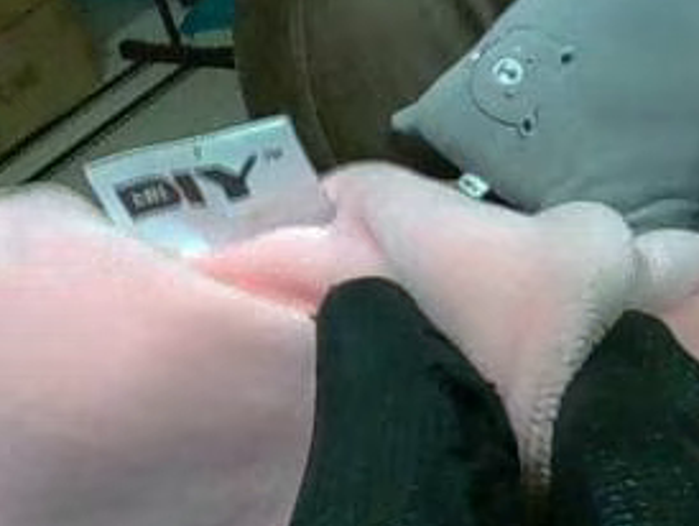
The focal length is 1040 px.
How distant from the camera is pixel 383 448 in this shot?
0.223 feet

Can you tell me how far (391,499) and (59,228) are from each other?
0.059 metres

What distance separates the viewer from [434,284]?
95 mm

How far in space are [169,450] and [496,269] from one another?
35 mm

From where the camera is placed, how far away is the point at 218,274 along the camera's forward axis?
0.109m

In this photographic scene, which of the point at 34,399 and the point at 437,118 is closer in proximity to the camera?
the point at 34,399

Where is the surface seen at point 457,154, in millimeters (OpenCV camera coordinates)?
(85, -84, 797)

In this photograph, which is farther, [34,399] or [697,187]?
[697,187]

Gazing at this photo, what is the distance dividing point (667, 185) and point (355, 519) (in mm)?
670

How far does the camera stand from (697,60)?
0.695 meters

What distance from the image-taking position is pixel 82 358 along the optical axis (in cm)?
10.1

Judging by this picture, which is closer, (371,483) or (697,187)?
(371,483)

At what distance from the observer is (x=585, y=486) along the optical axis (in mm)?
66

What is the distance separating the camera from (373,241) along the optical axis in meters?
0.104

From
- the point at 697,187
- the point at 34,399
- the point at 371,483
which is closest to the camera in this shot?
the point at 371,483

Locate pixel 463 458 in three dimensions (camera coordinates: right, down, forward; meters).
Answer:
(0.007, 0.013, 0.067)

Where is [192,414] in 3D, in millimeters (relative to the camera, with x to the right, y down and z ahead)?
(-15, 14, 99)

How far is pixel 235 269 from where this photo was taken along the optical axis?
0.353 feet

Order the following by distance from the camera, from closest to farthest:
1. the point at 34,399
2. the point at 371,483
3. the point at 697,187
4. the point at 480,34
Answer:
the point at 371,483 < the point at 34,399 < the point at 697,187 < the point at 480,34

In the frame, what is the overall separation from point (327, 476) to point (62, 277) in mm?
49

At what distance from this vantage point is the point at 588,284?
86 mm

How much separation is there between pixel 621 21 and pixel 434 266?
2.224ft

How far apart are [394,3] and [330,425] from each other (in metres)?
0.847
